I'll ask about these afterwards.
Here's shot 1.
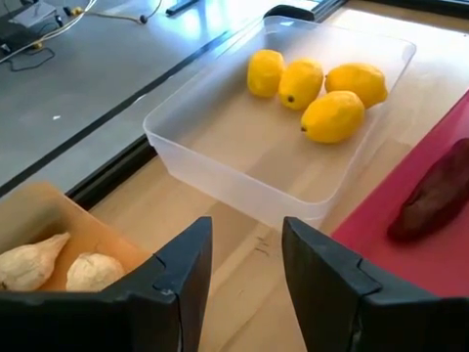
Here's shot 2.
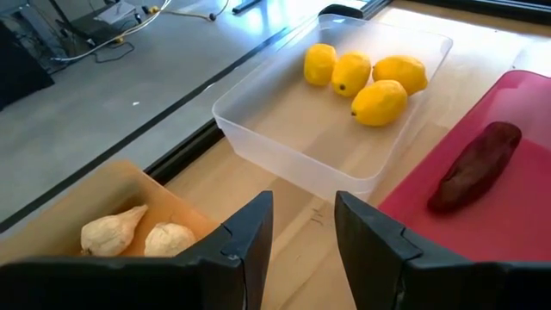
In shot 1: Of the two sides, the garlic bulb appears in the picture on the left.
